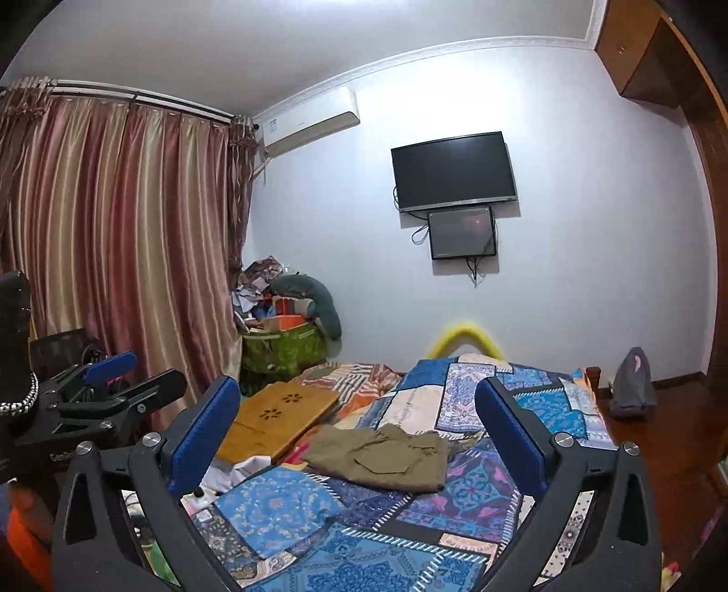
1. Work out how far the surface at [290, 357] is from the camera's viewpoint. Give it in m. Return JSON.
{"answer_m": 1.7}
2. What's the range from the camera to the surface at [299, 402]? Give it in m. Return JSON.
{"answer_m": 1.0}
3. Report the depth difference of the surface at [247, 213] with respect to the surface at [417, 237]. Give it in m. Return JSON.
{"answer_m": 0.5}
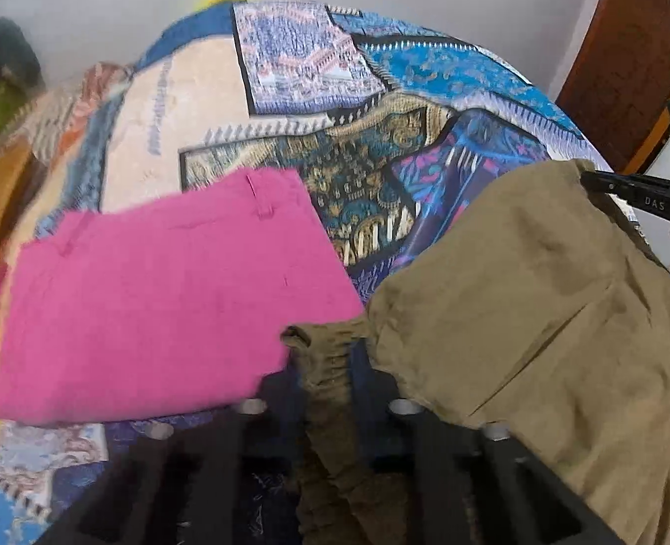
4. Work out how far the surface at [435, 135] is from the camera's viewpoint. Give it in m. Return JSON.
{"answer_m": 0.2}
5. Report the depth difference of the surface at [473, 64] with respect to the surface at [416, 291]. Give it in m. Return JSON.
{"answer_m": 0.2}
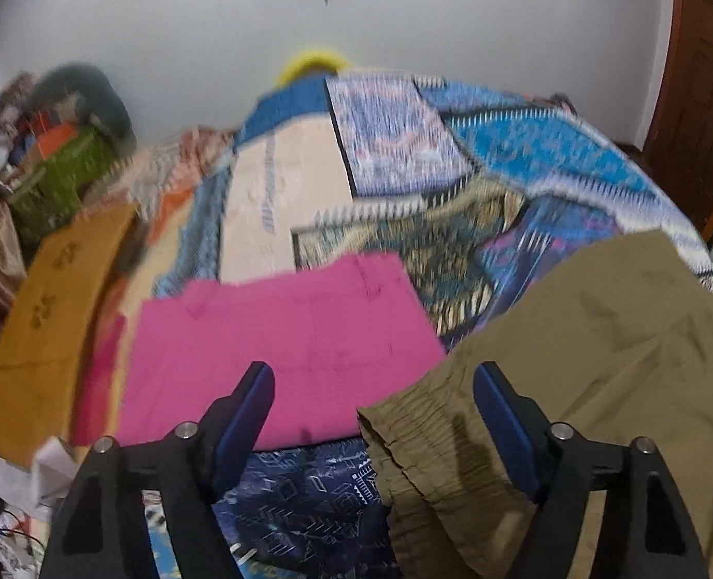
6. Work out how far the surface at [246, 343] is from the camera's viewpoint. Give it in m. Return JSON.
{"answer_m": 0.2}
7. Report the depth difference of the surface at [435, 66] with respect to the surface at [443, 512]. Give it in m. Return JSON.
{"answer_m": 1.0}
